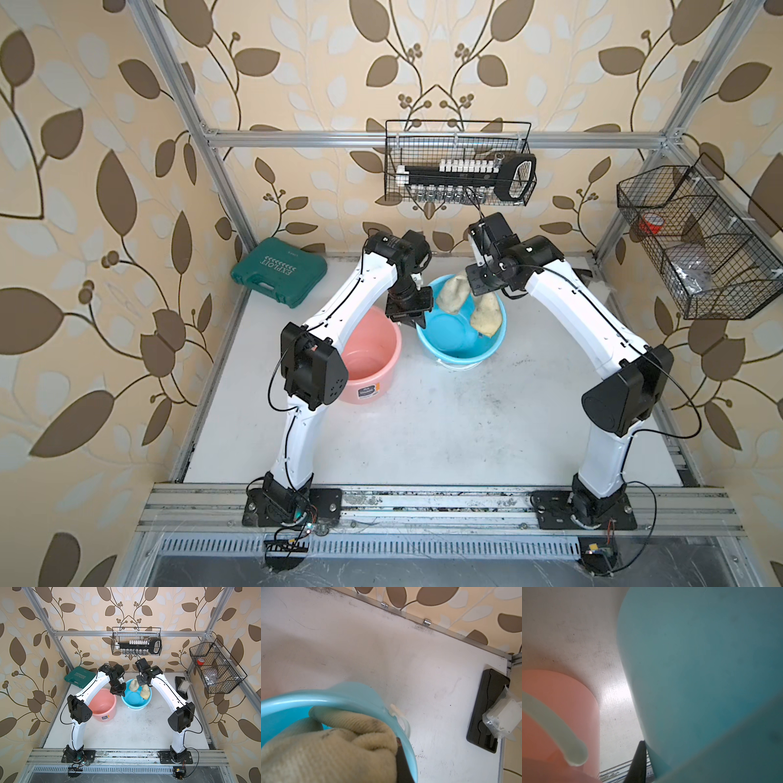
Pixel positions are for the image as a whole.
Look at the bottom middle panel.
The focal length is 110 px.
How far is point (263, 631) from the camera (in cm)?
31.5
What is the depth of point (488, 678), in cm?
38.1
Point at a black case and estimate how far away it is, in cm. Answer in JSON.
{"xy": [481, 724], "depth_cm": 35.2}
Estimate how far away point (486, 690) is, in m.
0.374
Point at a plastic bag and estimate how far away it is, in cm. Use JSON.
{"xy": [506, 717], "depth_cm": 32.4}
